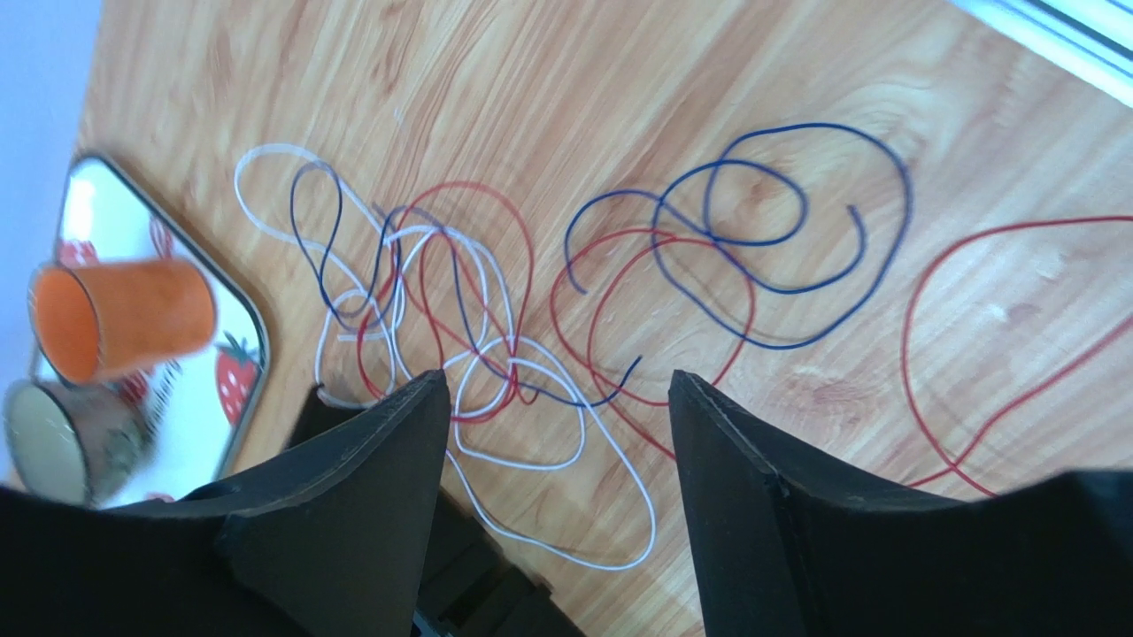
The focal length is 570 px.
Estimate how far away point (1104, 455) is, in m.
0.234
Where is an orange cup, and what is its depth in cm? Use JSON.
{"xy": [124, 315], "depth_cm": 39.4}
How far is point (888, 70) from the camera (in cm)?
24.0
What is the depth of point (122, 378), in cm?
53.6
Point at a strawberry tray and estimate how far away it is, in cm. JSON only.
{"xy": [195, 395], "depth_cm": 49.4}
